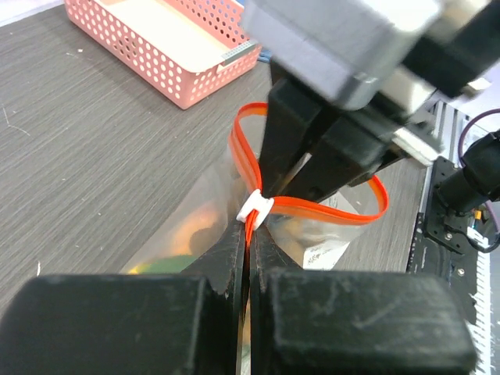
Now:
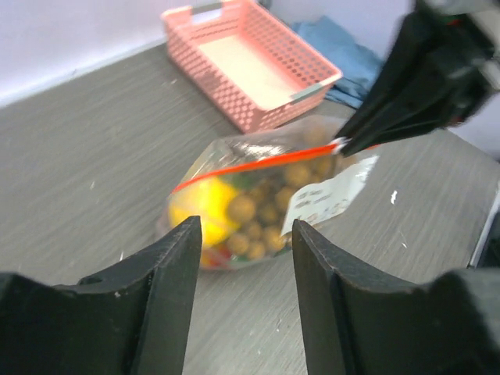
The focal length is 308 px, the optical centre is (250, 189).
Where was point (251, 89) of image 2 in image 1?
[176, 52]
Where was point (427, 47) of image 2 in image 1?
moved
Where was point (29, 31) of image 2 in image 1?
out of view
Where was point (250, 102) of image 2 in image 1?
[176, 66]
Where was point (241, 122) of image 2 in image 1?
[169, 90]
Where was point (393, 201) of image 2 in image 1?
hidden
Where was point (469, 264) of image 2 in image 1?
[418, 212]
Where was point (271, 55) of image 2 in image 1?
[193, 14]
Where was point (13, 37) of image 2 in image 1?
out of view
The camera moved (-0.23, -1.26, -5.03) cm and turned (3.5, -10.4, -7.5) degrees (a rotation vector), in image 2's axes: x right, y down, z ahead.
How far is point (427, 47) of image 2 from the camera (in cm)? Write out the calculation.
Match in image 1: it moved, so can't triangulate
Estimated depth ≈ 19.0 cm
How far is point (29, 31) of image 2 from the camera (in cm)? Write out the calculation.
Match in image 1: out of view, so can't triangulate
Estimated depth ≈ 47.0 cm
